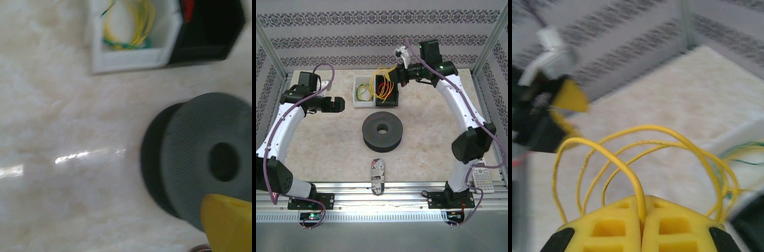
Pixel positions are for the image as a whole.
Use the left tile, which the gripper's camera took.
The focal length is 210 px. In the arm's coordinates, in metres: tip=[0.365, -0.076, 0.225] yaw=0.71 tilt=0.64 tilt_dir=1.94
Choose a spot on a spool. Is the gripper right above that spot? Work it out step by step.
Spool: at (215, 158)
Going straight down, the gripper lands at: (61, 171)
Error right in the picture ≈ 0.241 m
Error up in the picture ≈ 0.021 m
Picture right, in the arm's axes = (cos(yaw), sin(yaw)) = (cos(0.71), sin(0.71)) = (0.758, 0.652)
Picture up, in the arm's axes = (-sin(yaw), cos(yaw)) = (-0.652, 0.758)
Move = error right × picture right + error up × picture up = 0.241 × (0.758, 0.652) + 0.021 × (-0.652, 0.758) = (0.169, 0.173) m
Goal = tip + move = (0.365, -0.076) + (0.169, 0.173) = (0.534, 0.097) m
Distance to move = √(0.169² + 0.173²) = 0.242 m
Lined up (within 0.02 m)? 0.242 ≥ 0.02, so no
